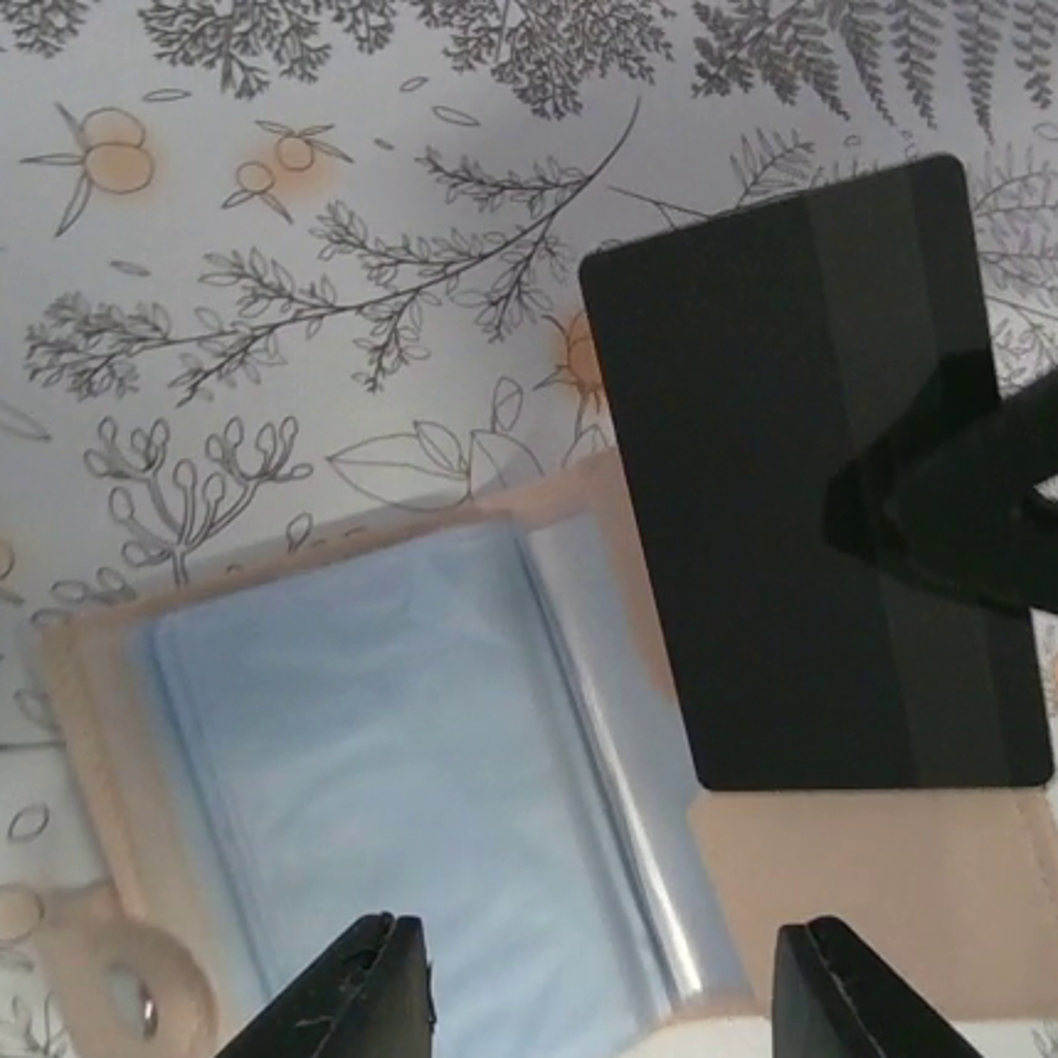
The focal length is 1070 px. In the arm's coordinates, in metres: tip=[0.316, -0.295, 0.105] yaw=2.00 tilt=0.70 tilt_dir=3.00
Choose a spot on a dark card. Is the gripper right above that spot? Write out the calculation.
Dark card: pixel (787, 319)
Where the gripper would land: (379, 864)
Error right in the picture ≈ 0.038 m
Error up in the picture ≈ 0.076 m
Picture right, in the arm's axes = (cos(yaw), sin(yaw)) = (cos(2.00), sin(2.00)) = (-0.416, 0.909)
Picture up, in the arm's axes = (-sin(yaw), cos(yaw)) = (-0.909, -0.416)
Move = error right · picture right + error up · picture up = 0.038 · (-0.416, 0.909) + 0.076 · (-0.909, -0.416) = (-0.085, 0.003) m
Target = tip + move = (0.316, -0.295) + (-0.085, 0.003) = (0.231, -0.292) m
Length of the move = √((-0.085)² + 0.003²) = 0.085 m
Lined up (within 0.02 m)? 0.085 ≥ 0.02, so no
